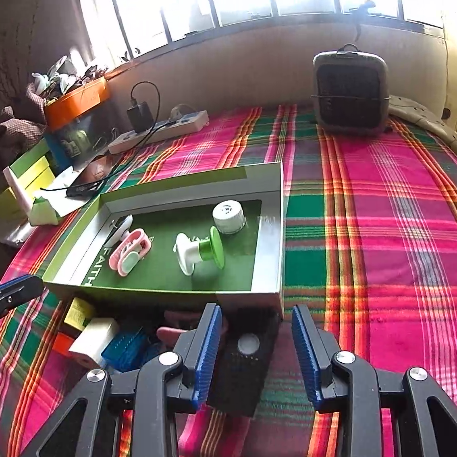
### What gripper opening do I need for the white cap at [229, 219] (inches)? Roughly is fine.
Roughly 1 in.

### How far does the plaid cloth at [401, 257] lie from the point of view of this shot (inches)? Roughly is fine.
Roughly 7 in.

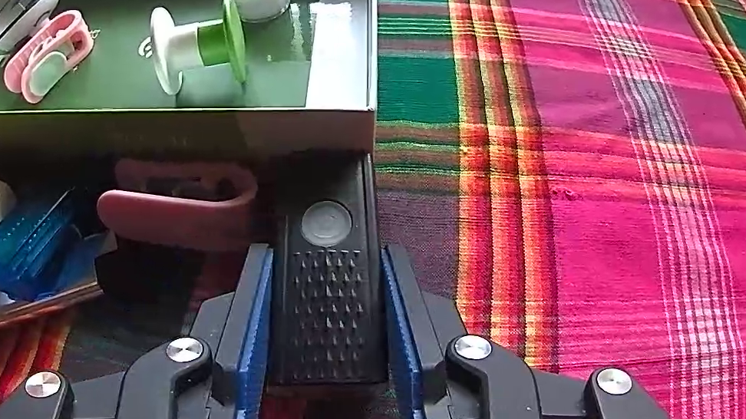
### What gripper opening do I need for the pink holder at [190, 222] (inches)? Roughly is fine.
Roughly 1 in.

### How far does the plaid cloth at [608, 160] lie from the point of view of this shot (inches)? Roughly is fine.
Roughly 6 in.

